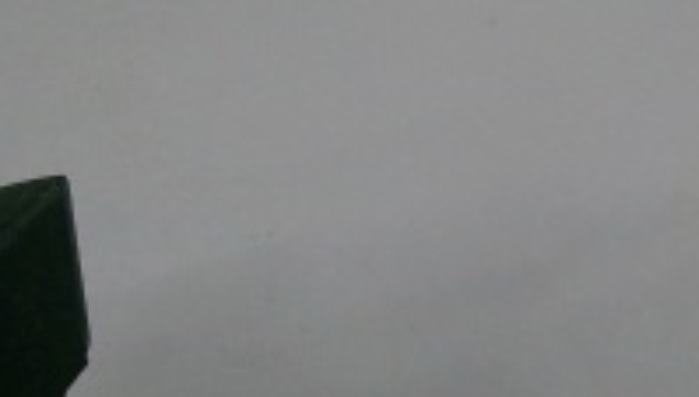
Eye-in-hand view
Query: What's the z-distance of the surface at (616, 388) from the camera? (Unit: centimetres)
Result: 14.2 cm
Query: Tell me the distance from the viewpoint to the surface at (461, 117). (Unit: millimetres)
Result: 182 mm
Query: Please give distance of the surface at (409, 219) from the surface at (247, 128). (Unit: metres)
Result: 0.044 m
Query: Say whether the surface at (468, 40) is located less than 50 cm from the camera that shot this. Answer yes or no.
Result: yes
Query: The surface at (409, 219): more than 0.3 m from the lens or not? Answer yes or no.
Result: no
